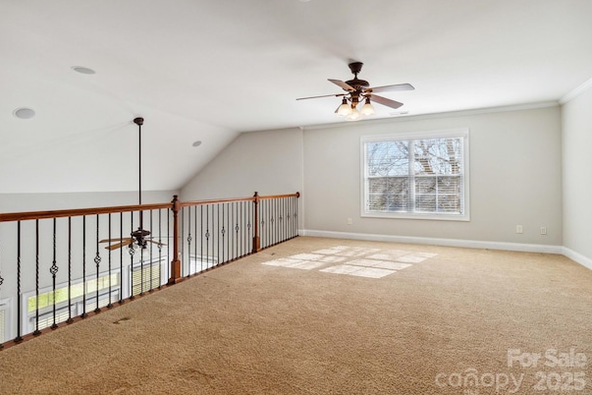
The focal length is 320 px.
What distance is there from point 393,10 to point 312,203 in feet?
15.4

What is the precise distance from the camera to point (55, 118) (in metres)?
4.41

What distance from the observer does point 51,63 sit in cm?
333

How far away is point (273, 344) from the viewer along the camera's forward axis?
2.27 m

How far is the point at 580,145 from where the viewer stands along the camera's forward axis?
430cm

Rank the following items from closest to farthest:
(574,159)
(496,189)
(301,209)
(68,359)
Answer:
(68,359) → (574,159) → (496,189) → (301,209)

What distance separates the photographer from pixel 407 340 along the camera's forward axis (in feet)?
7.61

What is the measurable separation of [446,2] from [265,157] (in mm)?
5274

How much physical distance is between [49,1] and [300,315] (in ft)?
9.88

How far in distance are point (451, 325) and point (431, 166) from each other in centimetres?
381

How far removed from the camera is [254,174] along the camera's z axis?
24.2ft

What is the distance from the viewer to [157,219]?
7.88 m

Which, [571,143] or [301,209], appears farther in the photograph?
[301,209]

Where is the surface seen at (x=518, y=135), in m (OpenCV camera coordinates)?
(3.58, -1.00, 5.16)

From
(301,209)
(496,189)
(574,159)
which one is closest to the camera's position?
(574,159)

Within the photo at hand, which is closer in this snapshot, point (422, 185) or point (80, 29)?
point (80, 29)

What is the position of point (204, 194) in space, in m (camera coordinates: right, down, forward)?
(-2.31, -0.09, 8.07)

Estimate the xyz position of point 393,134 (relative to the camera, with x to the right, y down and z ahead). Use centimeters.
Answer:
(183, -119, 602)

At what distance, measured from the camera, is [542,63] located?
3372 mm

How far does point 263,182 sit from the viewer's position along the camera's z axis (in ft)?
23.9

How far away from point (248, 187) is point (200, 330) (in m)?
5.18

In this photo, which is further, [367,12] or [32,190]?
[32,190]

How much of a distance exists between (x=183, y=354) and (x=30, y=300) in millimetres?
5654
